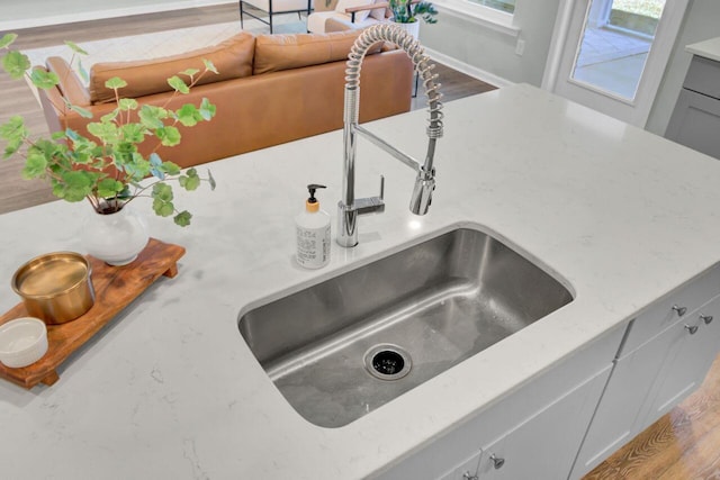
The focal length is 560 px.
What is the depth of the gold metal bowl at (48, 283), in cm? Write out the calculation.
Endpoints: (11, 287), (93, 287)
Physical size ≈ 15.0 cm
Apparent size = 93 − 11 = 82 px
Distance = focal length × physical size / apparent size = 560 × 15.0 / 82 = 102.4 cm
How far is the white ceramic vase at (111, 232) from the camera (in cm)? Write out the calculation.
Endpoints: (82, 235), (149, 235)
Physical size ≈ 13.1 cm
Apparent size = 149 − 82 = 67 px
Distance = focal length × physical size / apparent size = 560 × 13.1 / 67 = 109.5 cm
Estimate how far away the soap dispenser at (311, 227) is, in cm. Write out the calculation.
Endpoints: (313, 184), (313, 269)
Physical size ≈ 18.1 cm
Apparent size = 269 − 184 = 85 px
Distance = focal length × physical size / apparent size = 560 × 18.1 / 85 = 119.2 cm
